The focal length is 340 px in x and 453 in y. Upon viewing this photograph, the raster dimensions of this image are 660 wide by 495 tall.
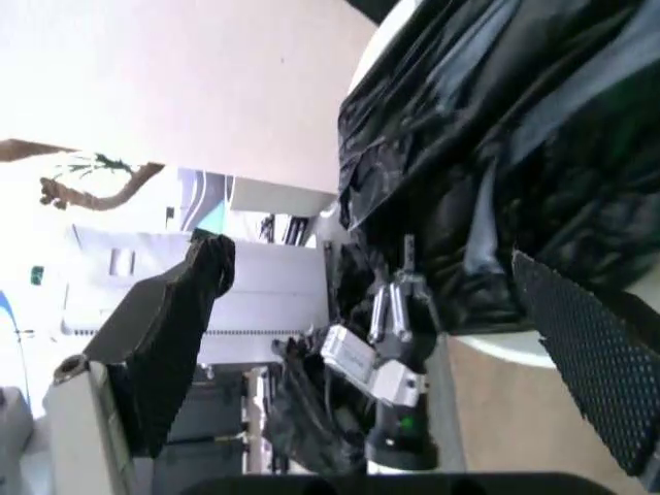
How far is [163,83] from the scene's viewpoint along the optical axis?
52.9 cm

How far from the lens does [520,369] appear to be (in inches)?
25.36

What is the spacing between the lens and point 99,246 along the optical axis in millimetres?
1100

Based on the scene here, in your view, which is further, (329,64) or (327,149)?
(327,149)

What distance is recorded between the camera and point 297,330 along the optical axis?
1265 mm

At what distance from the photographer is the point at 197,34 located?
0.474 m

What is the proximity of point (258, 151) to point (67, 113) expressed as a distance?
323 millimetres

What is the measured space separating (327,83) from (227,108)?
180 mm

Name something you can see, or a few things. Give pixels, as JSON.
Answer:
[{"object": "garbage bag", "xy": [495, 155]}]

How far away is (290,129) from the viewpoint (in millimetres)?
643

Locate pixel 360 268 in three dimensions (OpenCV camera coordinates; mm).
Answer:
(112, 48, 1119)

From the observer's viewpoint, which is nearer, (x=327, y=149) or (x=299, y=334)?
(x=327, y=149)

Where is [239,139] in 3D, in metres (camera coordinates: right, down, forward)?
(-0.171, -0.162, 0.654)

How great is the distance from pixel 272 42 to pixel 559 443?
68.3 centimetres

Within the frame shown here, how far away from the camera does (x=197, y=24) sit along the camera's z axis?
1.513ft

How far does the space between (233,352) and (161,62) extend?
0.855m

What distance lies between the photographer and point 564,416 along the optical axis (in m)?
0.561

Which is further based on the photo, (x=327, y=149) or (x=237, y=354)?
(x=237, y=354)
